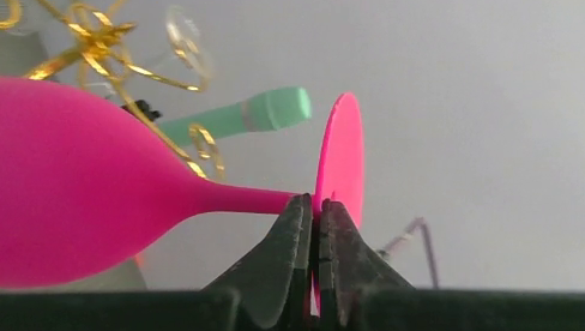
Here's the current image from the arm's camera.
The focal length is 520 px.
Q: Which of point [560, 312] and point [365, 16] is the camera farther from?
A: point [365, 16]
Q: Depth check: is point [198, 59] in front of point [441, 274] from the camera's point of view?
A: Yes.
Q: Does point [76, 269] lie farther from the camera than point [502, 138]?
A: No.
Q: depth of point [574, 172]
Measure in centimeters. Leave out the unit.
A: 78.3
